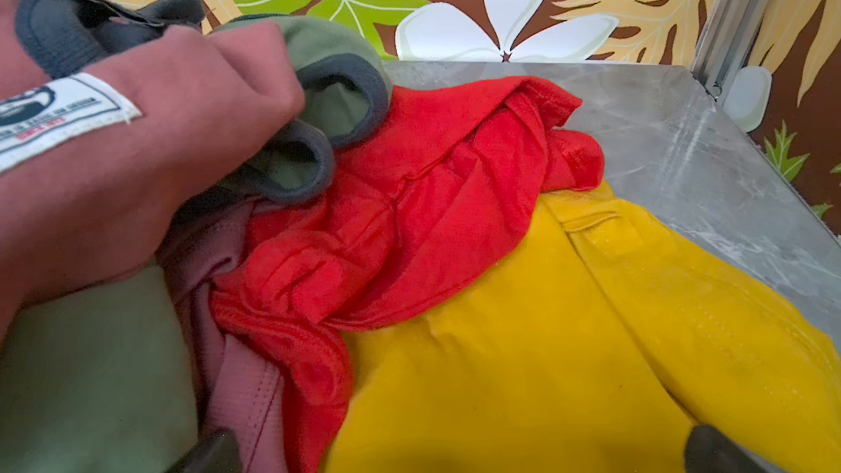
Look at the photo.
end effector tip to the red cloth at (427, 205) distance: 14.1 centimetres
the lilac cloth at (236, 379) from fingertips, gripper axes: Left by 7.4 centimetres, down by 3.2 centimetres and forward by 4.8 centimetres
